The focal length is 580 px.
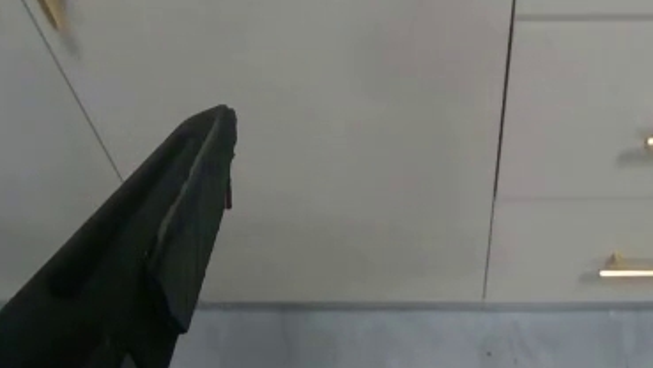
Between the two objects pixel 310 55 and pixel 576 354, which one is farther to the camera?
pixel 576 354

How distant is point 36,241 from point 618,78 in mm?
665

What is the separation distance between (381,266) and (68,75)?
37.7cm

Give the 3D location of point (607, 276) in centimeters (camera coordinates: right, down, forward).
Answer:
(31.4, 10.5, 61.5)

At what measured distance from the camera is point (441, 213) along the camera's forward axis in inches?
23.19

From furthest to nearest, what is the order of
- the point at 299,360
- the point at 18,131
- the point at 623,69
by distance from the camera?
the point at 299,360
the point at 18,131
the point at 623,69

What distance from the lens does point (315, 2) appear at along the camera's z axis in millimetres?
422

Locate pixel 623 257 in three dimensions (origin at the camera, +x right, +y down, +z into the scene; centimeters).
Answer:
(32.9, 8.3, 60.6)

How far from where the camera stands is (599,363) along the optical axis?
0.72 metres

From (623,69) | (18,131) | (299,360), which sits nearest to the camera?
(623,69)

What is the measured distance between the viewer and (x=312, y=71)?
1.551ft

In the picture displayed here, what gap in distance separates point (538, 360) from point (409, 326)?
183 mm

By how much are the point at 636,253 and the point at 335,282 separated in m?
0.35

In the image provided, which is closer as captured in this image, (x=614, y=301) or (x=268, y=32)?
(x=268, y=32)

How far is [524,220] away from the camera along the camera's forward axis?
0.58 m

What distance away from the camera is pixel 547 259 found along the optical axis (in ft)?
2.06

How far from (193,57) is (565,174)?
0.35 metres

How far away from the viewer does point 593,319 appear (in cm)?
75.4

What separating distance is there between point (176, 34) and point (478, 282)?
0.44 meters

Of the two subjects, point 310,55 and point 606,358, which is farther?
point 606,358

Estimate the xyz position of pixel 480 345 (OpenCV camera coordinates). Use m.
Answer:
(0.215, 0.225, 0.797)

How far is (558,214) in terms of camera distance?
56.6 centimetres

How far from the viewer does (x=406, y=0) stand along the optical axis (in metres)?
0.41
